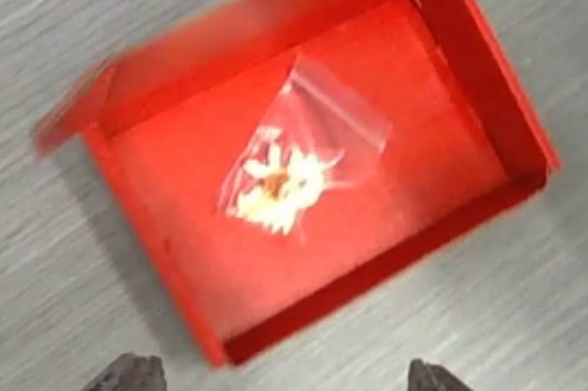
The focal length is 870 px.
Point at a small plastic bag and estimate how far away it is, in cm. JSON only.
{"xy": [317, 139], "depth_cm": 28.5}
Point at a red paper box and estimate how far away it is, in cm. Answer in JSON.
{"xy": [385, 12], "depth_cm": 29.2}
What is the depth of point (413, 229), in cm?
29.2
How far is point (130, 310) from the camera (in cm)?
27.1
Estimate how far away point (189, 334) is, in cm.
27.5
